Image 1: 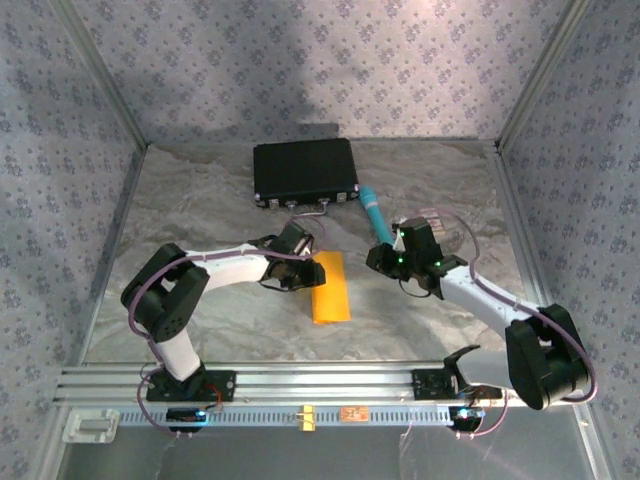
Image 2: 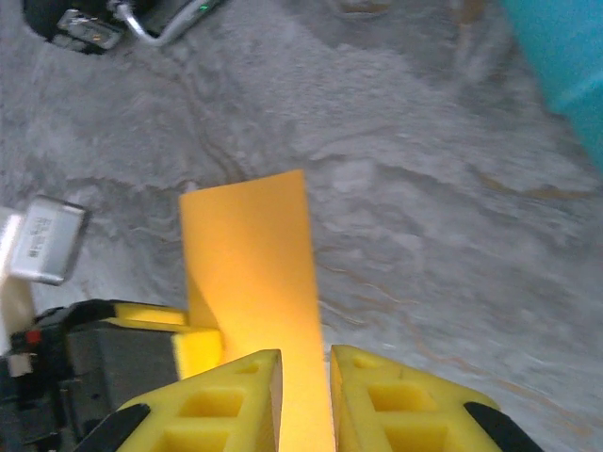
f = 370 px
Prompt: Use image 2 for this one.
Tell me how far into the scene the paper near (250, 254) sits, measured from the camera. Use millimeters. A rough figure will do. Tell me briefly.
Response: Roughly 222 mm from the viewpoint.

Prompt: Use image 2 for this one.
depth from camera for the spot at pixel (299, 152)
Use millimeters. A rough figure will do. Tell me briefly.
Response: About 200 mm from the camera.

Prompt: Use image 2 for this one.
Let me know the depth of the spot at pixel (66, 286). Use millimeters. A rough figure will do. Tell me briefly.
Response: About 426 mm.

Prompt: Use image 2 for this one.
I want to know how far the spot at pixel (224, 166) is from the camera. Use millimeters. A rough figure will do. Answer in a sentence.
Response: I'd estimate 241 mm.

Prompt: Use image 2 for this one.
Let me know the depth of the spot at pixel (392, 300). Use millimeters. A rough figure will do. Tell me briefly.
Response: Somewhere near 166 mm.

